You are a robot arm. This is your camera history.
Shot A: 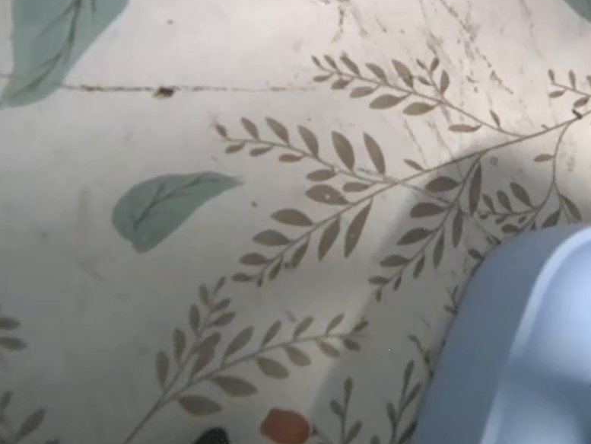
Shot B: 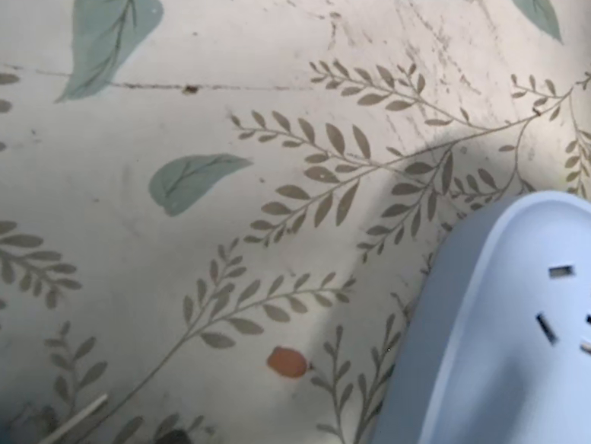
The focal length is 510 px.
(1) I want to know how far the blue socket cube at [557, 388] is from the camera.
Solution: ~4.5 inches.
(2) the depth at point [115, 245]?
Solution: ~5.2 inches.
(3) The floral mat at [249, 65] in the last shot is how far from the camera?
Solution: ~5.6 inches.
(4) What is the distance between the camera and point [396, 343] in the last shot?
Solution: ~5.5 inches.
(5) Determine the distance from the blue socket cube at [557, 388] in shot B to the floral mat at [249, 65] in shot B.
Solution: ~4.3 inches.
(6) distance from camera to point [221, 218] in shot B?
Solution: ~5.4 inches.
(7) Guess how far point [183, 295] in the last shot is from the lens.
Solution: ~5.3 inches.
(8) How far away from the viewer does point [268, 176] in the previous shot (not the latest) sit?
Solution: ~4.5 inches.
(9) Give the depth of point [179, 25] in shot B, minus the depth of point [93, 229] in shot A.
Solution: 1.2 inches.
